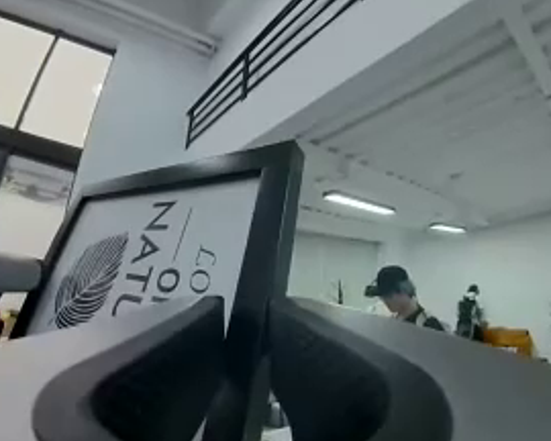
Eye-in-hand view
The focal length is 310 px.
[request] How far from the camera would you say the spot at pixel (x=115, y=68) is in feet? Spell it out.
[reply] Eleven feet.
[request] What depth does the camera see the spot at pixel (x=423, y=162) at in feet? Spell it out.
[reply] Ten feet.
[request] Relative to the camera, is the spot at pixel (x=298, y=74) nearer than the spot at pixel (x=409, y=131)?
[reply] Yep.
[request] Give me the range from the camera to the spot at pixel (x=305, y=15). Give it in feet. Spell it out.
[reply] Seven feet.
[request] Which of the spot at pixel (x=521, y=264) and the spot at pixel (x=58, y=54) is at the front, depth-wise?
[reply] The spot at pixel (x=58, y=54).
